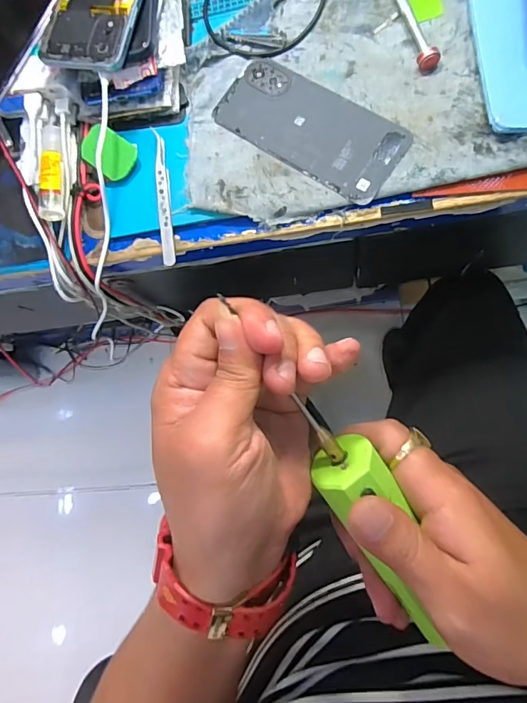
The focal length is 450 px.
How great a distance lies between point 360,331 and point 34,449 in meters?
1.057

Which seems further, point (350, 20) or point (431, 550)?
point (350, 20)

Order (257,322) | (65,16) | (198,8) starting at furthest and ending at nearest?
(198,8), (65,16), (257,322)

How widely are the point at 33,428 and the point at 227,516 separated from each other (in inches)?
56.50

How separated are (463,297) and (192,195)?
38.8cm

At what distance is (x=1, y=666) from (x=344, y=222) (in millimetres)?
1619

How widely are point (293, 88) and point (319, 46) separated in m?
0.045

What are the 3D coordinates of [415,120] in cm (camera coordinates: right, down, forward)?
(12.1, -18.5, 33.5)

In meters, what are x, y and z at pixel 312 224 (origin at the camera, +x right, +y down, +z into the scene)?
(0.041, -0.105, 0.357)

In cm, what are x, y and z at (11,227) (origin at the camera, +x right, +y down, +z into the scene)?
(-23.2, -11.6, 41.0)

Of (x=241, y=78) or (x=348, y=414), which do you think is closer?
(x=241, y=78)

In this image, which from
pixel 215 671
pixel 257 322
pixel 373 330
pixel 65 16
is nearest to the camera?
pixel 257 322

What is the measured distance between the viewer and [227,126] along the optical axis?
0.368 meters

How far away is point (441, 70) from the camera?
33.3cm

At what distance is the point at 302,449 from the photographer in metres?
0.231

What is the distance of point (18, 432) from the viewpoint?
1.413m

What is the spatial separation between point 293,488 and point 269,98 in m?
0.314

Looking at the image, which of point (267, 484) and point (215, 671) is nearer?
point (267, 484)

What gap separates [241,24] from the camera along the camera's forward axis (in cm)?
37.1

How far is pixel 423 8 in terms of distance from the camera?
0.341 meters

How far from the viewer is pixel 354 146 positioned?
13.51 inches

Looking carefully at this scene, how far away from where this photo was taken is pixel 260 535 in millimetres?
200

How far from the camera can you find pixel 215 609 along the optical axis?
217mm
